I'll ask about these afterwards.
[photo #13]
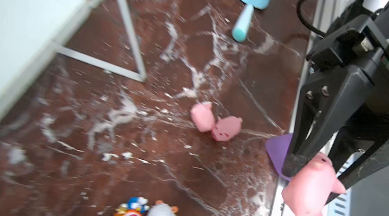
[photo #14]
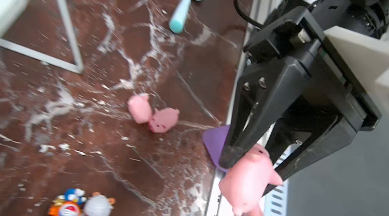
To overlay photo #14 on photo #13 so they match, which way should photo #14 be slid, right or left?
Right.

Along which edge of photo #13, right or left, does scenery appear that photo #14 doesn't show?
Left.

